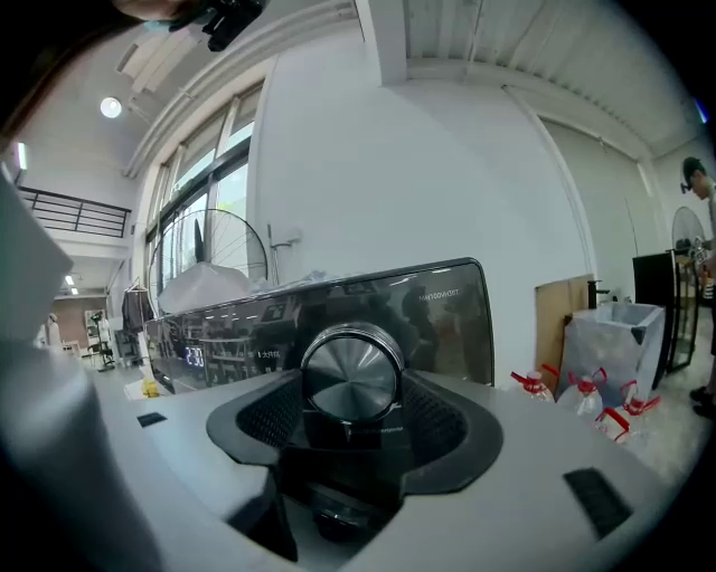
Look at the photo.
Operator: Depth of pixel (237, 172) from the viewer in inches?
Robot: 55.2 inches
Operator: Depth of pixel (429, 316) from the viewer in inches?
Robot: 4.2 inches
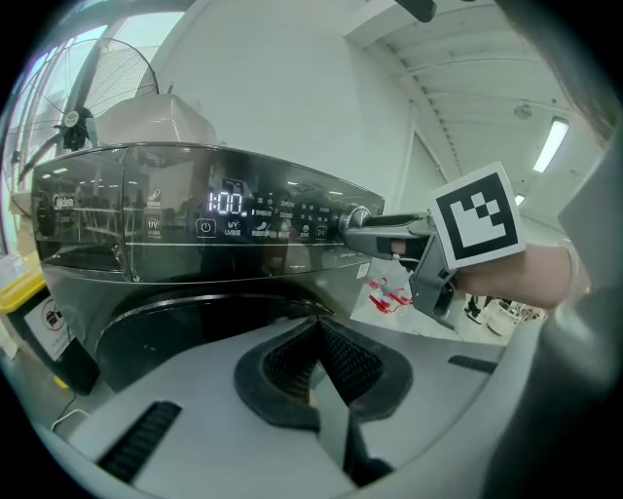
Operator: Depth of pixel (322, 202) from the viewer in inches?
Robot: 7.3 inches
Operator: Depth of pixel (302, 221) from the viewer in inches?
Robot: 6.9 inches
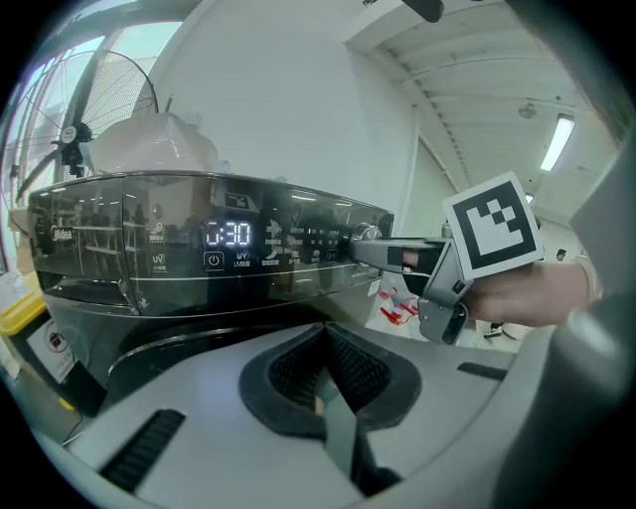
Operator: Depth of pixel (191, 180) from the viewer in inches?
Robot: 3.6 inches
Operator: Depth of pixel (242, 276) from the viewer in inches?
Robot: 5.4 inches
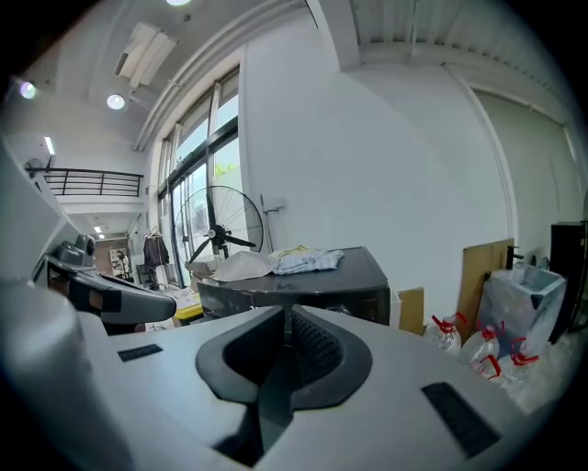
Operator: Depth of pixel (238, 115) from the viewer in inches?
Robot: 46.8 inches
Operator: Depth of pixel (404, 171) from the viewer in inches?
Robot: 28.5 inches
